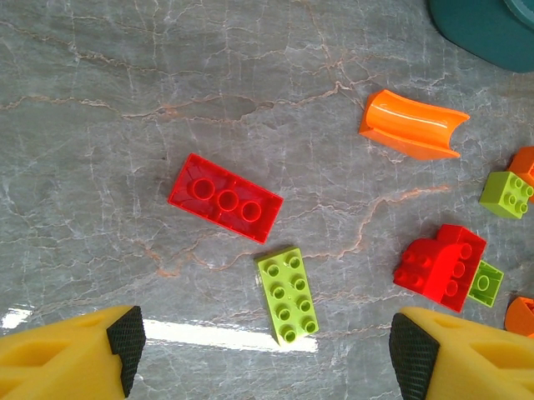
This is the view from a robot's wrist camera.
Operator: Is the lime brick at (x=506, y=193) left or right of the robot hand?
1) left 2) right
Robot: 2
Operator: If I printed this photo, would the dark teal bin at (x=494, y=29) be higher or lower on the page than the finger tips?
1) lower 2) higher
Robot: 2
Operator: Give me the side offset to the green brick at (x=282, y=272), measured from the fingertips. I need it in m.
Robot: 0.010 m right
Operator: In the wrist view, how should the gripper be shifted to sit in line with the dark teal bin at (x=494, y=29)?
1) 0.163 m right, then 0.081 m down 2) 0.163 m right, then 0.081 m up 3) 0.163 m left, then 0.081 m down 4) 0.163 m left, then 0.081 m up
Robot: 2
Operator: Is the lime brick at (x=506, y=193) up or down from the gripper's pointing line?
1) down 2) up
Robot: 1
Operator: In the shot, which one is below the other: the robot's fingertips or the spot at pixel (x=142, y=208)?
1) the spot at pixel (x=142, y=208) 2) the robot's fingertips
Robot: 2
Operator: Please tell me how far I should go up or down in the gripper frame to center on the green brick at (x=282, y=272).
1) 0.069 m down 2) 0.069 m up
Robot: 1
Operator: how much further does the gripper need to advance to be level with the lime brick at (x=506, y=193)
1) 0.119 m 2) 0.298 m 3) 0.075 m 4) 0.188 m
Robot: 4
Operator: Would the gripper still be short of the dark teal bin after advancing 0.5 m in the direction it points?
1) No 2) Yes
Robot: 1
